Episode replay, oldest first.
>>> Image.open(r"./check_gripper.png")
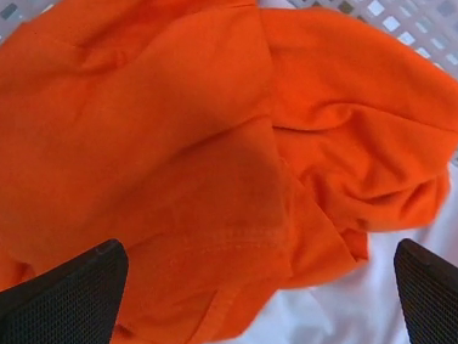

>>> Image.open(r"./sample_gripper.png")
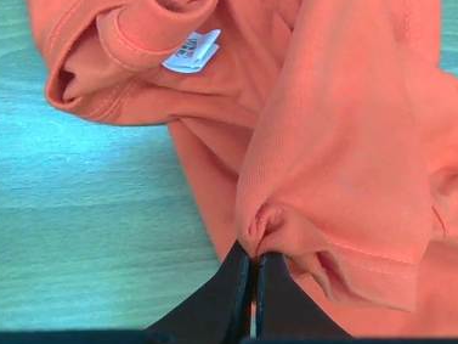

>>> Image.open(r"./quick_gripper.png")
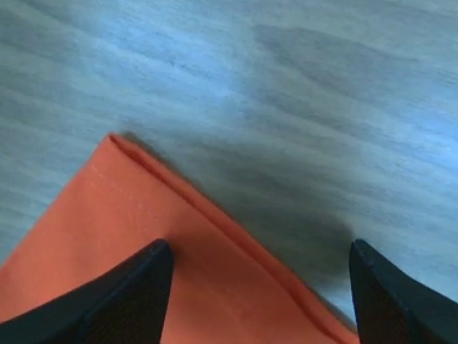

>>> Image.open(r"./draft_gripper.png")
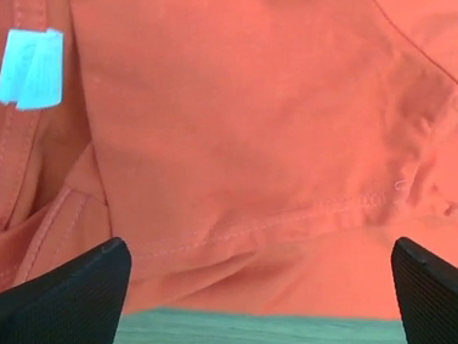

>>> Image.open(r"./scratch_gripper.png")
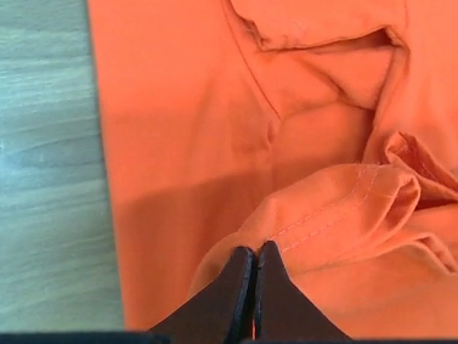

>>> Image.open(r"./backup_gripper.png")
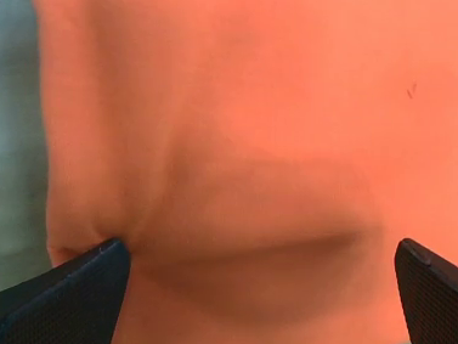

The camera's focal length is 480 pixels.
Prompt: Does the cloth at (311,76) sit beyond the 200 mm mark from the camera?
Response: No

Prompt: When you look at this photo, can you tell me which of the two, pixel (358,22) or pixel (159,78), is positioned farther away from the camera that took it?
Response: Pixel (358,22)

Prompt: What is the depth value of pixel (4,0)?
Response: 137 mm

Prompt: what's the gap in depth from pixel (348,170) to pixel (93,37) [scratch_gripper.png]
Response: 56 mm

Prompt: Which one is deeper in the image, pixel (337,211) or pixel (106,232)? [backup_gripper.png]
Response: Pixel (337,211)

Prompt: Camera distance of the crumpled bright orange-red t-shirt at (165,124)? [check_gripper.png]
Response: 184 mm

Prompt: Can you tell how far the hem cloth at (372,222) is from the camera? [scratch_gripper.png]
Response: 162 mm

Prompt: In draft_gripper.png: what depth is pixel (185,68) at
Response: 216 mm

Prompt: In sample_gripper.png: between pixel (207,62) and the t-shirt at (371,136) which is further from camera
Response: Pixel (207,62)

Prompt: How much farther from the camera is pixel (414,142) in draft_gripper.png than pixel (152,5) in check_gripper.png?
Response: 80 mm

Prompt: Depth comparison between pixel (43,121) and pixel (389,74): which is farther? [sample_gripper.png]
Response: Pixel (43,121)

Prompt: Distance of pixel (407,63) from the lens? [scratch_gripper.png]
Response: 262 mm

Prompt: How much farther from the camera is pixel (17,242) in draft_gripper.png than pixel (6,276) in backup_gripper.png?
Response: 59 mm

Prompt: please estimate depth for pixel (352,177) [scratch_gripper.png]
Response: 169 mm

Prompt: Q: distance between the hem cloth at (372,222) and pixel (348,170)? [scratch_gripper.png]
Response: 21 mm

